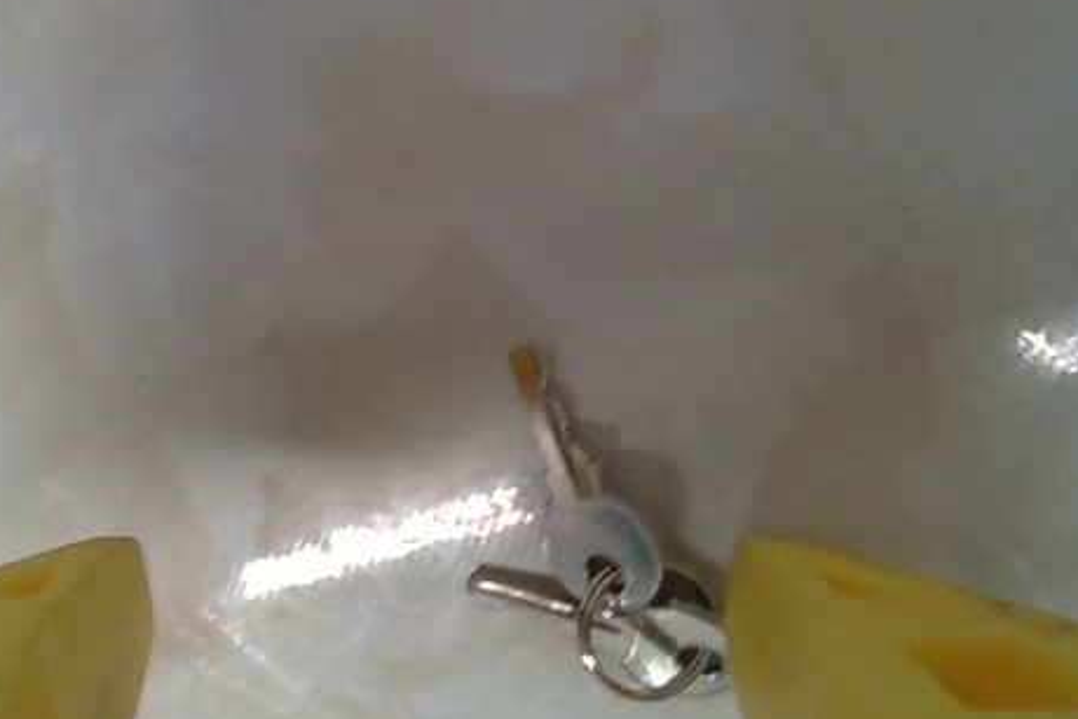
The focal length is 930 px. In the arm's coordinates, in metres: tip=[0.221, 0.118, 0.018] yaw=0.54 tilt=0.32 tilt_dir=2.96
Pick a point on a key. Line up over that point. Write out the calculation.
Key: pixel (591, 530)
Spot straight below the gripper: (462, 525)
Offset right in the picture ≈ 0.014 m
Offset up in the picture ≈ 0.001 m
Picture right, in the arm's axes = (cos(yaw), sin(yaw)) = (cos(0.54), sin(0.54)) = (0.858, 0.514)
Picture up, in the arm's axes = (-sin(yaw), cos(yaw)) = (-0.514, 0.858)
Move = offset right * picture right + offset up * picture up = 0.014 * (0.858, 0.514) + 0.001 * (-0.514, 0.858) = (0.011, 0.008) m
Goal = tip + move = (0.221, 0.118) + (0.011, 0.008) = (0.232, 0.126) m
Distance to move = sqrt(0.011^2 + 0.008^2) = 0.014 m
Lined up to begin with (within 0.02 m)? 0.014 < 0.02, so yes
